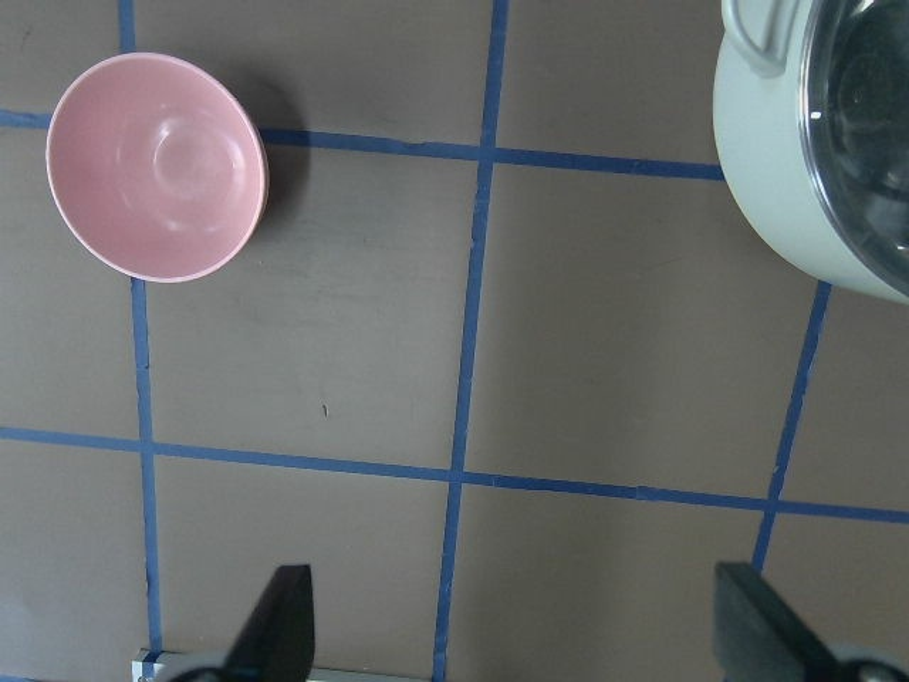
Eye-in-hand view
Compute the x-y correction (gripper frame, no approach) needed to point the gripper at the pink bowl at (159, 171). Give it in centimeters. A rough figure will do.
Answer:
21 centimeters to the left / 14 centimeters up
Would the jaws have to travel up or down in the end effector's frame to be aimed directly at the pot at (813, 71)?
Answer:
up
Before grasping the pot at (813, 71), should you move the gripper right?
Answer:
yes
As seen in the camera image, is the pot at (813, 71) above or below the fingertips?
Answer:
above
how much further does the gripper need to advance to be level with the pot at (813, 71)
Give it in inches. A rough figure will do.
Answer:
6 inches
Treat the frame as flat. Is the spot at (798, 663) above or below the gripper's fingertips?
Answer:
below
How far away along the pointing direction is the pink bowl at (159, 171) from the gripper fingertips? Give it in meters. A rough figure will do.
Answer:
0.29 meters
